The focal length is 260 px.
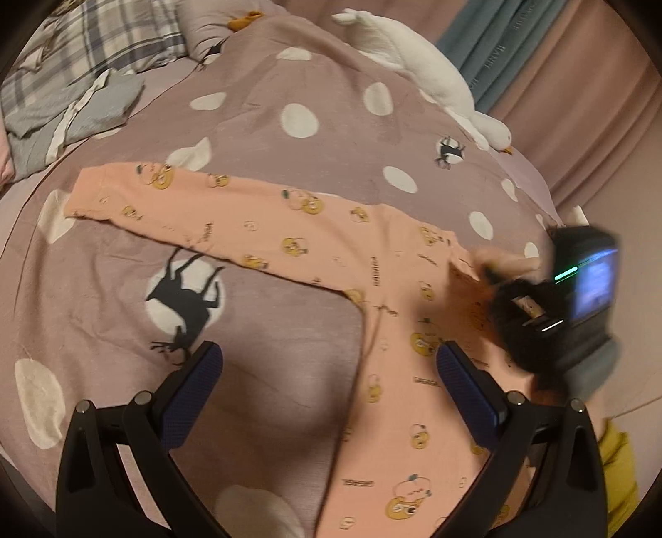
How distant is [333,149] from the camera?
0.35 m

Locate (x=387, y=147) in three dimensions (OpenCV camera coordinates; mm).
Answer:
(99, -213, 403)

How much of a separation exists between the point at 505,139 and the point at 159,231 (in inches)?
40.91

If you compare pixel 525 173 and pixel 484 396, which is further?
pixel 525 173

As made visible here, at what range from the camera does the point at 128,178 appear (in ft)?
0.64

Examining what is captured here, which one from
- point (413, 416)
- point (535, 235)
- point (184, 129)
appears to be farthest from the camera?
point (535, 235)

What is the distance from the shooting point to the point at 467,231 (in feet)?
1.29

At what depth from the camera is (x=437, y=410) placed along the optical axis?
0.20 meters

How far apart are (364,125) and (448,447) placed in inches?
18.29

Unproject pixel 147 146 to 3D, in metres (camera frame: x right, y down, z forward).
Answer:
(-0.232, -0.158, 0.232)

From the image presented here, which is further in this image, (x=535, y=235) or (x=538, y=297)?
(x=535, y=235)

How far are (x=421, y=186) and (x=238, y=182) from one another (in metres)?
0.29

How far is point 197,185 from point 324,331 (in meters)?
0.20

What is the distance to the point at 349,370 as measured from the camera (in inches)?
7.78

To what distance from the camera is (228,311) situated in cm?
18.7

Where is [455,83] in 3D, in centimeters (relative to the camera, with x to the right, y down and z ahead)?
(30.9, -46.8, 45.4)

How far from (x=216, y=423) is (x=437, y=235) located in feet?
1.11

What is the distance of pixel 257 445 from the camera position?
141mm

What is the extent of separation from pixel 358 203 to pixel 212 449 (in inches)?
12.00

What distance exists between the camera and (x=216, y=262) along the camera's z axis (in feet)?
0.67

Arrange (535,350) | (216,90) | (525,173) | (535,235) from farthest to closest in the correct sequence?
(525,173) > (535,235) > (216,90) > (535,350)

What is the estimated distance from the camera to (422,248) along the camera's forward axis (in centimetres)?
30.1

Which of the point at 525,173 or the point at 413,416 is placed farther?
the point at 525,173
